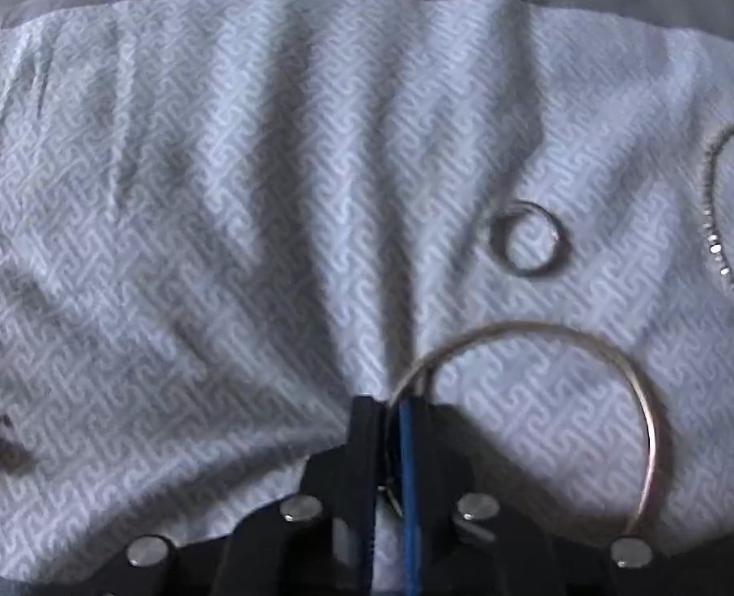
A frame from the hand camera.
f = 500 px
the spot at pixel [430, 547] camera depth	7.3 cm.
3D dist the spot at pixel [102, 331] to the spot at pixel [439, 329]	7.9 cm.
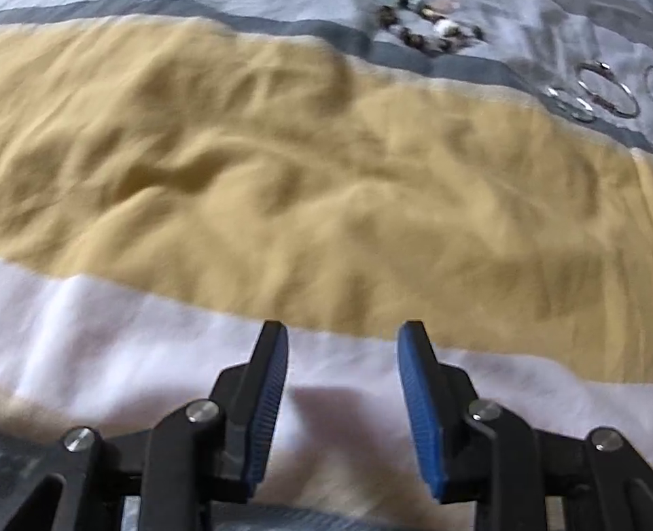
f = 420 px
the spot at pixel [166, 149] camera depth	17.9 cm.
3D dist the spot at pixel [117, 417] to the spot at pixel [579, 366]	18.5 cm.
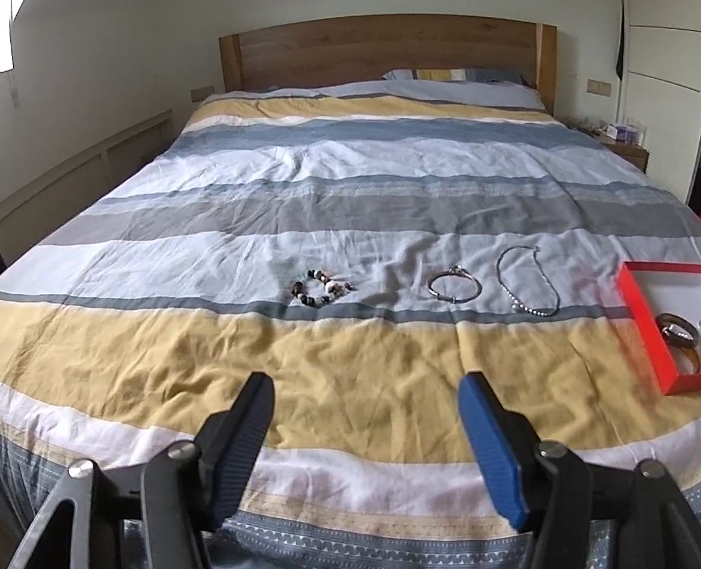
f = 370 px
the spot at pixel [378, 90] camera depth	150.2 cm.
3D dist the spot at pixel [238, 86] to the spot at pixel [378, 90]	87.5 cm.
